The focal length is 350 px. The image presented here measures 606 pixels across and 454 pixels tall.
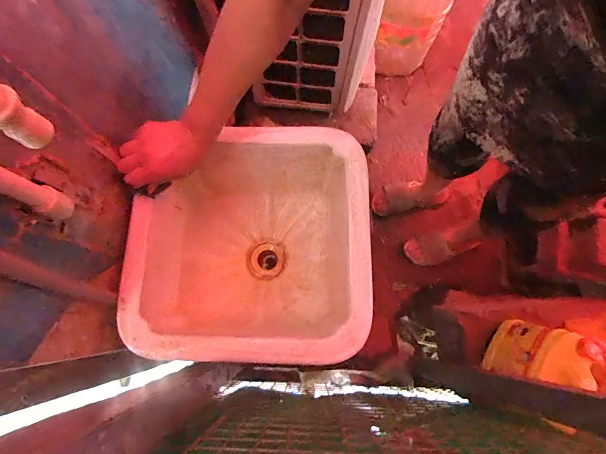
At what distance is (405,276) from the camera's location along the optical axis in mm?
1105

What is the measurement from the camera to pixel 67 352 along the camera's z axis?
417mm

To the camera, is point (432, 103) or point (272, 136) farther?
point (432, 103)

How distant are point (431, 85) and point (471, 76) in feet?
2.445

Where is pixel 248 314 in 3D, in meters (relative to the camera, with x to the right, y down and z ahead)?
(-0.102, 0.165, 0.650)

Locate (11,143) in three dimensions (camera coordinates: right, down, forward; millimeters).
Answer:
(-264, -76, 314)

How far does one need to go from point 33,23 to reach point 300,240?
0.509 metres

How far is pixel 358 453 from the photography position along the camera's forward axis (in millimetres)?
383

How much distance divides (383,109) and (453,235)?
0.504 m

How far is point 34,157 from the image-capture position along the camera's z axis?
33.9 cm

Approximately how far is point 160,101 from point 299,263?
38.7cm

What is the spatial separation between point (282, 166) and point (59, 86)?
0.320m

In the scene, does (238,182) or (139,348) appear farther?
(238,182)

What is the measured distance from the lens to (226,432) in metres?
0.442

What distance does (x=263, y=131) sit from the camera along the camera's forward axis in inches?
21.29

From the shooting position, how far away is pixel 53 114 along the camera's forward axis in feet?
1.163

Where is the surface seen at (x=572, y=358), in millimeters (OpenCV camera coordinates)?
(413, 202, 530)

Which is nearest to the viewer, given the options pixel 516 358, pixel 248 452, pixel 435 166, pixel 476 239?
pixel 248 452

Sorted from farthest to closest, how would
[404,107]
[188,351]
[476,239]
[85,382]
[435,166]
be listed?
[404,107] > [476,239] > [435,166] > [85,382] > [188,351]

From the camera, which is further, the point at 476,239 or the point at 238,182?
the point at 476,239

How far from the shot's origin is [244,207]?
2.269ft

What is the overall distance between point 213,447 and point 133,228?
319 millimetres

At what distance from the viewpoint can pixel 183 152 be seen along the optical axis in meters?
0.472
